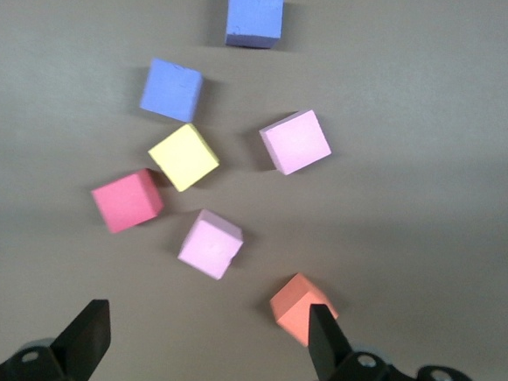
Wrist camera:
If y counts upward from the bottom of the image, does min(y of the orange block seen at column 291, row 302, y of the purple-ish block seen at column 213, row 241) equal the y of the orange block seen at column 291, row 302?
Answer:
yes
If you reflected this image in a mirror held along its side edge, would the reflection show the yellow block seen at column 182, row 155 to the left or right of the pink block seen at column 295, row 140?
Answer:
right
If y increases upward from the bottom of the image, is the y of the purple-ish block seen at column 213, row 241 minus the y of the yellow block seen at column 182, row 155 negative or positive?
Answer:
negative
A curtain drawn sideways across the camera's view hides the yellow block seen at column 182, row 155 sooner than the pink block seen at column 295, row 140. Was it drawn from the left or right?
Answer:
left
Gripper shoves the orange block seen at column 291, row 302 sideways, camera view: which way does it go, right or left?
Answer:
right
